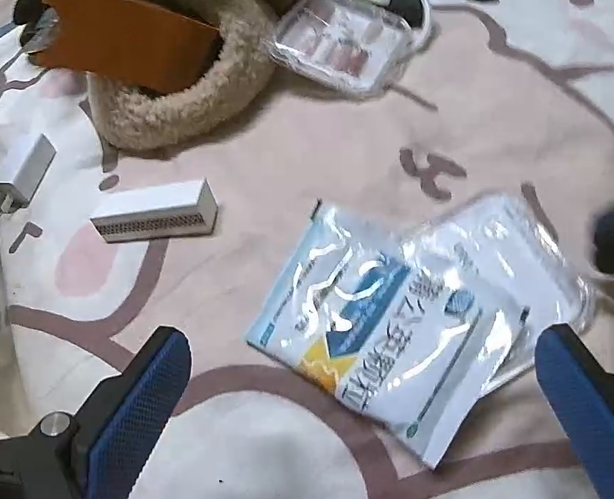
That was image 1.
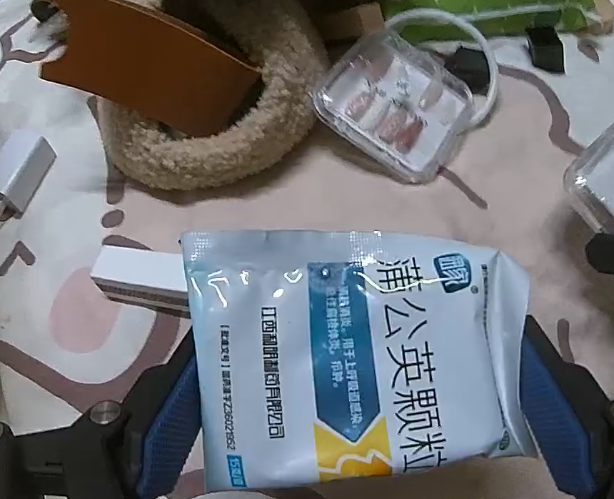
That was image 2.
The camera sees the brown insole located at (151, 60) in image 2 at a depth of 0.177 m.
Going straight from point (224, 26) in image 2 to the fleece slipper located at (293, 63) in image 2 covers 0.039 m.
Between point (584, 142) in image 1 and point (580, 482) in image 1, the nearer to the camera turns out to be point (580, 482) in image 1.
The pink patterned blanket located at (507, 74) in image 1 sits 0.229 m from the camera.
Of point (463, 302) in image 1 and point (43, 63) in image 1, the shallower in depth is point (463, 302) in image 1.
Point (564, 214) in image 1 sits 0.180 m from the camera.
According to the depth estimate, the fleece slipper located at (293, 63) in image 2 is 0.198 m from the camera.
